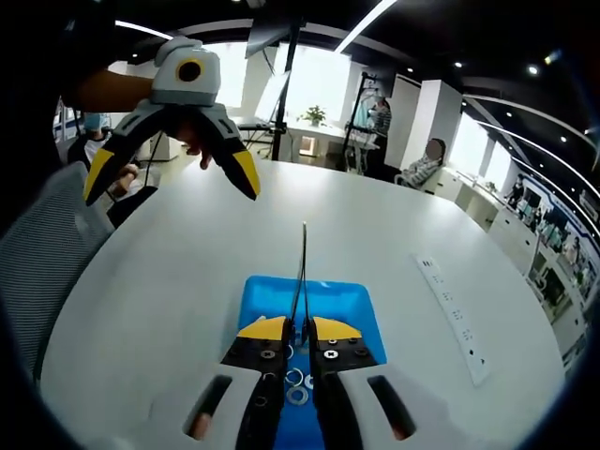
Tell me the distance from the viewpoint to the container seen at 341,302. (in inches) No need to be exact. Answer: About 8 inches
Estimate the distance from the camera to the washers seen at 297,390. (in inches) No need to be exact. Answer: About 5 inches
What's the camera's distance to the power strip seen at 454,313? (in inches) No need to be exact. Answer: About 9 inches
Tell me the distance from the viewpoint to the spot at pixel 341,106. (in inches) No need to be exact. Answer: About 130 inches
Less than 1.5 inches from the camera: is that where the spot at pixel 252,361 is? Reply YES or NO. Answer: NO
What's the distance from my viewpoint to the spot at pixel 427,159? (in inches) No need to be exact. Answer: About 64 inches
Estimate the true distance between the washers seen at 297,390 and the container seen at 341,302. (in inches) No need to be exact. Answer: About 4 inches
